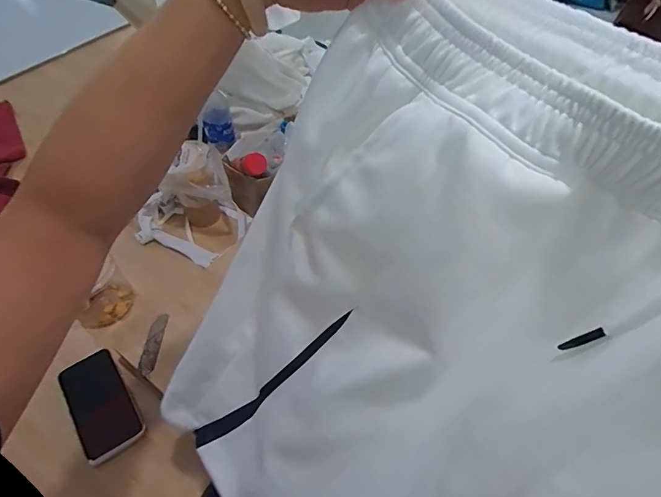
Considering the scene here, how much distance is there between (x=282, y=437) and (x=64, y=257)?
21.7 centimetres

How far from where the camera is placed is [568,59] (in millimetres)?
210

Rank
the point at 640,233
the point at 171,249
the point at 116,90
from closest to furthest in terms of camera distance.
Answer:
the point at 640,233, the point at 116,90, the point at 171,249

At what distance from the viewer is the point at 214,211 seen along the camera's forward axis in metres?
0.846

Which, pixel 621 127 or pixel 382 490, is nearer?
pixel 621 127

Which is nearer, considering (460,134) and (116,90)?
(460,134)

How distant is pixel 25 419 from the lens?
0.543m

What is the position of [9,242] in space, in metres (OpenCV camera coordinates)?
(-0.212, -0.004, 0.275)

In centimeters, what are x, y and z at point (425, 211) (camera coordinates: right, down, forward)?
(5.3, -2.1, 23.1)

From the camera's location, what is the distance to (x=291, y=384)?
0.350 m

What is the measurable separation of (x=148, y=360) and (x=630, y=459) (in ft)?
1.906

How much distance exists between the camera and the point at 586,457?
25.3 centimetres

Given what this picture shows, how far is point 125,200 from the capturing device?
1.043 ft

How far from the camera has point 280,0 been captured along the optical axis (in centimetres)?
28.8

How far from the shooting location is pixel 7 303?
0.264 metres

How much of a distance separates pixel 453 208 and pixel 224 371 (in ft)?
0.965

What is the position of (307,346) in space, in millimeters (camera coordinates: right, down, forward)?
(-18, 80, 338)

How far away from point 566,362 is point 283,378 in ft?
0.708

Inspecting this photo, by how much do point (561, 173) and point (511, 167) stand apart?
0.087ft

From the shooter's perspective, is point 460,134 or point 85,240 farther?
point 85,240

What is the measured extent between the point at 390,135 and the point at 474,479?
0.232m

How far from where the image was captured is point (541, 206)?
0.702 feet

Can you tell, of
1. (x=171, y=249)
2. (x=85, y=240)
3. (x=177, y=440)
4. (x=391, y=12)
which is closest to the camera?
(x=391, y=12)
